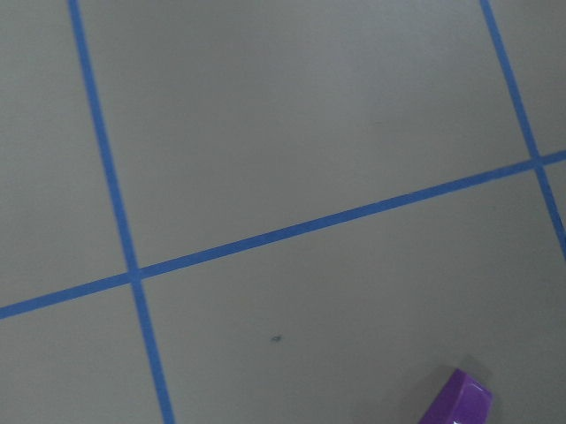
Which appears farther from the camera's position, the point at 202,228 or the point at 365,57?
the point at 365,57

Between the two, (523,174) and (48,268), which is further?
(523,174)

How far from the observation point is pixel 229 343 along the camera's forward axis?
0.37 meters

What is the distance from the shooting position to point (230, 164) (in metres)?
0.39

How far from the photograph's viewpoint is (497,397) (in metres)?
0.38

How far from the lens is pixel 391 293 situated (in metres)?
0.39

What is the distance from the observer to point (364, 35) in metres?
0.41

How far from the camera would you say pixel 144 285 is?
0.37 metres

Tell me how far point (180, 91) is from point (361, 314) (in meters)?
0.27

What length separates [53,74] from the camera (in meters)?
0.39

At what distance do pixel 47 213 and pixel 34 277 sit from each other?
0.193ft

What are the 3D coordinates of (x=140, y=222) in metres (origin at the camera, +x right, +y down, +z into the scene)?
(-0.132, 0.007, 0.379)

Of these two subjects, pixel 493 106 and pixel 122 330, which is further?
pixel 493 106

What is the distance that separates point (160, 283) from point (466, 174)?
310 mm

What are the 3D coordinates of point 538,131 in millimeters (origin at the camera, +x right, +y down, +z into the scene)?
(255, -84, 411)

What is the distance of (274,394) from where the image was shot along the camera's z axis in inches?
14.61

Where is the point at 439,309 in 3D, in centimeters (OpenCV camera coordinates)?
(14.7, 9.0, 38.8)

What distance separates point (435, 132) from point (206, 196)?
0.759 feet

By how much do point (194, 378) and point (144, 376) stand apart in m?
0.04

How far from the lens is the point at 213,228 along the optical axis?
382 millimetres

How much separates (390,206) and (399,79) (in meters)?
0.13
